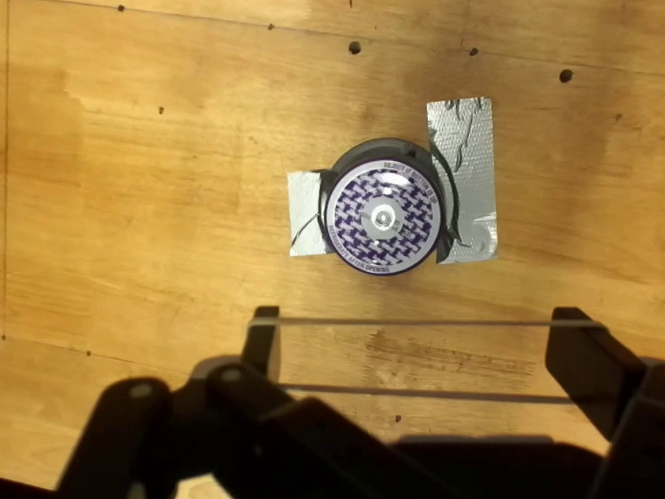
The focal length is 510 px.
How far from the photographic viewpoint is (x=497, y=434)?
1.430ft

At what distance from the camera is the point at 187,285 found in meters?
0.449

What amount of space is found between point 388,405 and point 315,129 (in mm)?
244

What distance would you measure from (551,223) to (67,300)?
1.402ft

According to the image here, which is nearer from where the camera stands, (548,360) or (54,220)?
(548,360)

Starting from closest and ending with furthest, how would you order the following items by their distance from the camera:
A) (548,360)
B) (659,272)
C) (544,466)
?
1. (544,466)
2. (548,360)
3. (659,272)

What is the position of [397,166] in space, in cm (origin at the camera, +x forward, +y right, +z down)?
(27.3, 3.5, -4.4)

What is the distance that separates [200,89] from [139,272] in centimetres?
16.9

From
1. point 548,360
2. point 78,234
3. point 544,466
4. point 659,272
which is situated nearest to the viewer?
point 544,466

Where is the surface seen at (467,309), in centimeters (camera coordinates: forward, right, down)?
(42.2, 11.1, 5.0)

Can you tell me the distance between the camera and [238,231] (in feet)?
1.427

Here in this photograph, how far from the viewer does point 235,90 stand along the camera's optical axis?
1.361ft

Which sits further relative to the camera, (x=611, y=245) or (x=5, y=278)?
(x=5, y=278)

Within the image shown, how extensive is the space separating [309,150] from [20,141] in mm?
261

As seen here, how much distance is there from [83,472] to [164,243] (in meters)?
0.379

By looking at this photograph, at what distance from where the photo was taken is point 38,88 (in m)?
0.435

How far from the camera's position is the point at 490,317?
0.421 meters

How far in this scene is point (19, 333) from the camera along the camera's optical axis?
0.478m

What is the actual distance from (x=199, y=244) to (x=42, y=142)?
166 mm

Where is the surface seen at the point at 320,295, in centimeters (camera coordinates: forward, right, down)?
(43.6, -1.1, 4.0)

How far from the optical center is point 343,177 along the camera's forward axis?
276 millimetres

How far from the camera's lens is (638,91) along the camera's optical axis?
0.378m

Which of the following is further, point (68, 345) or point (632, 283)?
point (68, 345)
